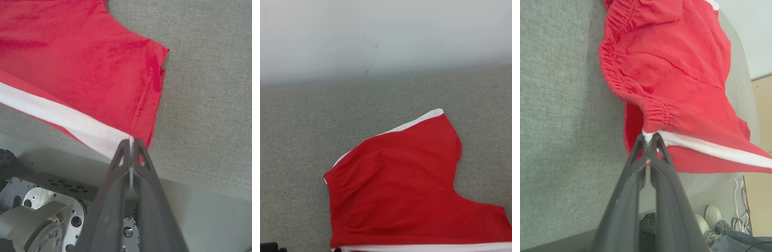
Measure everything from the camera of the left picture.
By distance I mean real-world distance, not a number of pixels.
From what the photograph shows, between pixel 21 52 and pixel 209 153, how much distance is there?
262 mm

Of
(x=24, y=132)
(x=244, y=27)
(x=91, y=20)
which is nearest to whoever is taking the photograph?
(x=244, y=27)

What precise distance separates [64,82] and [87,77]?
0.095 feet

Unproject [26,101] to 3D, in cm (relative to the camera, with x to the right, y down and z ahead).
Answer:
(-10.4, -2.6, 18.8)

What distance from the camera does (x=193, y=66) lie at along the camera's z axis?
19.4 centimetres

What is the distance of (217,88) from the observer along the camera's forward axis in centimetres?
18.9

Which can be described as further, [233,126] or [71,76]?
[71,76]

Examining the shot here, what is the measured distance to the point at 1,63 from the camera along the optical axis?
0.226 meters

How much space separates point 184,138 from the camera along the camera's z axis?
0.199 m

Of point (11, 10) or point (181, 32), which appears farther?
point (11, 10)

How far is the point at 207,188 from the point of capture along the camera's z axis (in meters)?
0.199

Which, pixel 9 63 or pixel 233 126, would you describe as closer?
pixel 233 126

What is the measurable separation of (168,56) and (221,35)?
0.202 feet

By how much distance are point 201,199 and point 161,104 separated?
137 mm

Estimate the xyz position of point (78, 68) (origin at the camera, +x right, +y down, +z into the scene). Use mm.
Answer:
(-58, -69, 216)

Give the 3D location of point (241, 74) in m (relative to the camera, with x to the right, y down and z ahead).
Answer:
(0.128, -0.057, 0.184)

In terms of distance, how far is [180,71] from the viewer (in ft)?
0.647

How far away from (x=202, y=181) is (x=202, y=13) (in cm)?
19.4

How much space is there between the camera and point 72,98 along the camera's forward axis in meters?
0.212

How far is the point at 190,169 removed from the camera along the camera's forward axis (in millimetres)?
200

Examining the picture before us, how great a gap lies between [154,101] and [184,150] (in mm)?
68

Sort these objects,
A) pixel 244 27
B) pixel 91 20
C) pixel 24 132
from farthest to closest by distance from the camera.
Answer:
1. pixel 24 132
2. pixel 91 20
3. pixel 244 27

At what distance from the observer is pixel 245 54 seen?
18.3cm
